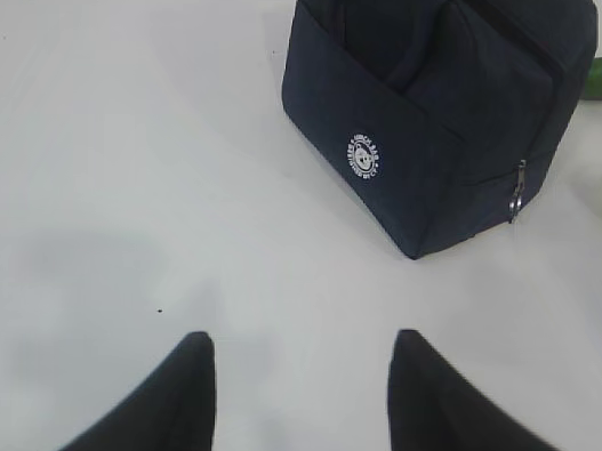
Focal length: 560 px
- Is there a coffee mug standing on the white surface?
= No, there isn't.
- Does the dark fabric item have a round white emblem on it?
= Yes, there is a round white emblem on its side.
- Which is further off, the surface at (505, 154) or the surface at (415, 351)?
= surface at (505, 154)
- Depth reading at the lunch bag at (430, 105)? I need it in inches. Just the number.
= 14.4
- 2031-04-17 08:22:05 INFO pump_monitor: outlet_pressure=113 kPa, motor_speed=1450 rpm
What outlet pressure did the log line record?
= 113 kPa
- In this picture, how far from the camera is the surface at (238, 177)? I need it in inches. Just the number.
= 18.9
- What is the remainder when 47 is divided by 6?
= It's 5.
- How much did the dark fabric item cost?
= I can't tell its price from the photo.
